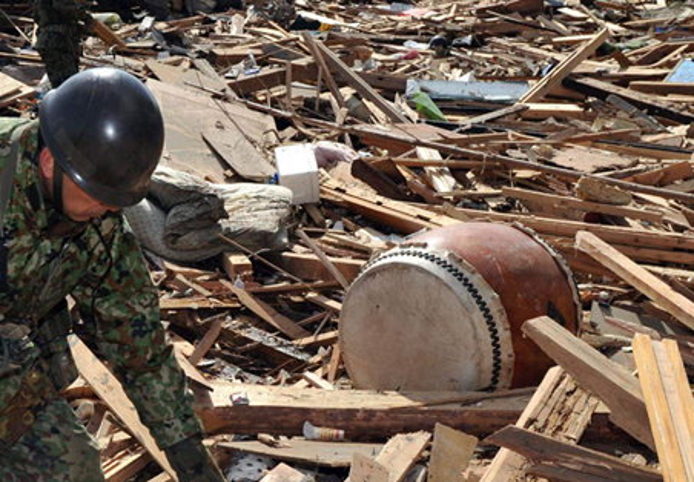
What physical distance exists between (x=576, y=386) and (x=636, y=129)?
6289 millimetres

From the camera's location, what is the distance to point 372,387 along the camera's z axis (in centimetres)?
480

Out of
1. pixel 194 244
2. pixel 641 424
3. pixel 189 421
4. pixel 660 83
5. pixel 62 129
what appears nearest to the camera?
pixel 62 129

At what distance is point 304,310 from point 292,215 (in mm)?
868

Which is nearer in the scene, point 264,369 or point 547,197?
point 264,369

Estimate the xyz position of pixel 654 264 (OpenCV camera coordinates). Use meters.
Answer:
(1.74, 0.13, 6.23)

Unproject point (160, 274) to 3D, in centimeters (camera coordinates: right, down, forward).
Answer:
(-112, 20, 618)

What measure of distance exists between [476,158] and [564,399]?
4138mm

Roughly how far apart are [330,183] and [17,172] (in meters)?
4.68

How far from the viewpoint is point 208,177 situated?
7949mm

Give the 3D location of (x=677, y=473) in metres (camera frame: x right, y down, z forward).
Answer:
(1.04, 0.74, 3.48)

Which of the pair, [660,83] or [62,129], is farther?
[660,83]

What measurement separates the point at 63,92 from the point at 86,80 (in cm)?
7

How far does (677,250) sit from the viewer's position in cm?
622

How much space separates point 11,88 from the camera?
9.78 metres

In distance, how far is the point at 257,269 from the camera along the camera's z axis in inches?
256

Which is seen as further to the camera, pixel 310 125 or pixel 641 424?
pixel 310 125

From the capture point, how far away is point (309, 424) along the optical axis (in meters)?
4.59

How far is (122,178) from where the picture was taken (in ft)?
8.96

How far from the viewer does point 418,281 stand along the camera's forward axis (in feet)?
14.9

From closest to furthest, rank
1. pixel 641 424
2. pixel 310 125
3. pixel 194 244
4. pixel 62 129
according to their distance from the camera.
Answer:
pixel 62 129
pixel 641 424
pixel 194 244
pixel 310 125

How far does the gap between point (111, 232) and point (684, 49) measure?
467 inches

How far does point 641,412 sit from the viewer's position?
12.9 ft
